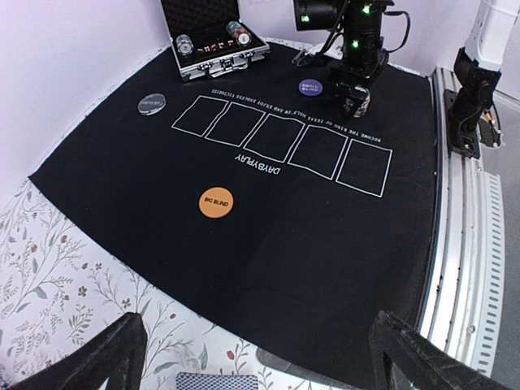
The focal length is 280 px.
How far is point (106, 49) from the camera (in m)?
0.54
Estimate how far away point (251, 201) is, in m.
0.38
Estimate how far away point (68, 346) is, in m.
0.28
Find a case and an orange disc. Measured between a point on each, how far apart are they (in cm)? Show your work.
Case: at (203, 19), depth ≈ 63.5 cm
Orange disc: at (215, 203), depth ≈ 38.4 cm
Difference in the image plane ≈ 48.5 cm
Depth difference = 63.5 - 38.4 = 25.1 cm
Total distance = sqrt(difference in the image plane^2 + depth difference^2) = sqrt(48.5^2 + 25.1^2) = 54.6 cm
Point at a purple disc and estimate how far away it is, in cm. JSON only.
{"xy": [311, 87], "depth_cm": 51.0}
